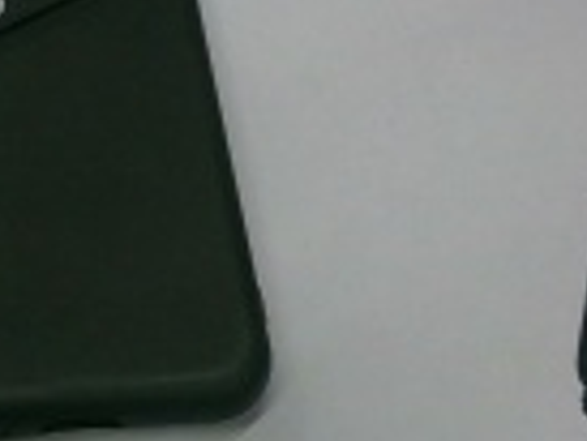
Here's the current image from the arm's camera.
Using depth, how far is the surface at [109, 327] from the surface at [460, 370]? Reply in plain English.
Measured point to point, the surface at [109, 327] and the surface at [460, 370] are 0.072 m apart.
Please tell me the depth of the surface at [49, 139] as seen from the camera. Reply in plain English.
The distance between the camera and the surface at [49, 139] comes out to 0.208 m.
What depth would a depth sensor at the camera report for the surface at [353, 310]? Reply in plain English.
In camera coordinates, the surface at [353, 310] has a depth of 0.203 m.
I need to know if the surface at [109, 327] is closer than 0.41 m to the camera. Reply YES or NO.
YES
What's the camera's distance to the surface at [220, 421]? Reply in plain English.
In this image, the depth of the surface at [220, 421] is roughly 0.182 m.
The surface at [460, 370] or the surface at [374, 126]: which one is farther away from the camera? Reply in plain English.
Comparing how far the surface at [460, 370] and the surface at [374, 126] are from the camera, the farther is the surface at [374, 126].
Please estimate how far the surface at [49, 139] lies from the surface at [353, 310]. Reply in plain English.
From the surface at [49, 139] to the surface at [353, 310] it is 0.078 m.
